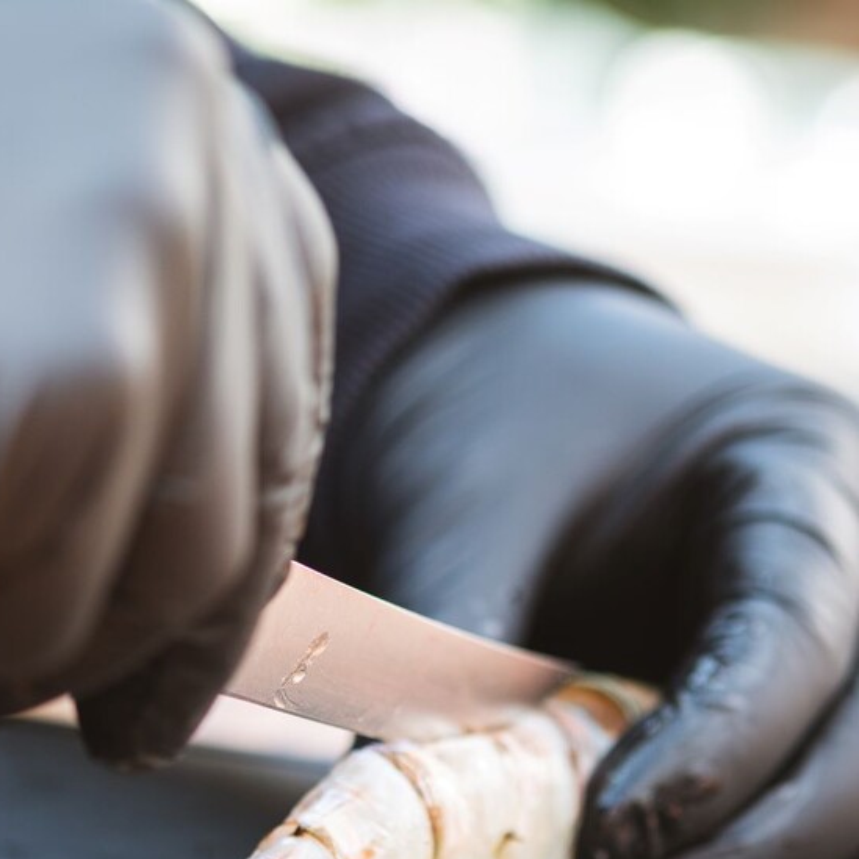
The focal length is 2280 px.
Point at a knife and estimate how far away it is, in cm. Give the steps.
Position in the image: (382, 665)
Opposite edges: (251, 643), (567, 681)
Size in pixels = sqrt((567 - 251)**2 + (681 - 643)**2) = 318 px
Real size ~ 5.2 cm
Distance = focal length * real size / size in pixels = 2280 * 5.2 / 318 = 37.3 cm
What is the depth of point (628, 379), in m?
0.474
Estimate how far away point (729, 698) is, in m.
0.407
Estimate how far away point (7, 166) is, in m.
0.264
